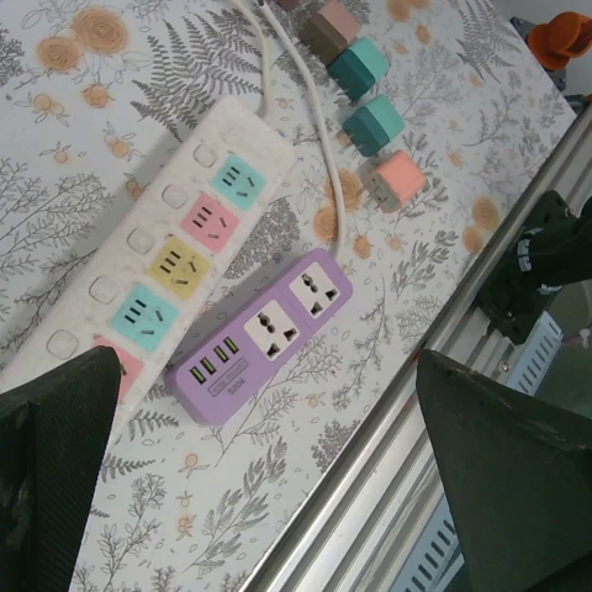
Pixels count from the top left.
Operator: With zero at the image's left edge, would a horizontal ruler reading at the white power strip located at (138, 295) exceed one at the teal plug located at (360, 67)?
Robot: No.
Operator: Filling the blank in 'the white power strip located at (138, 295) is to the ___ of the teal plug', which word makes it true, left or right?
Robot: Left.
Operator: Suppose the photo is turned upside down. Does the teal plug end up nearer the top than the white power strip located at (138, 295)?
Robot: No.
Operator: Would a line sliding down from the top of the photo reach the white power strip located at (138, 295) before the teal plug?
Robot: No.
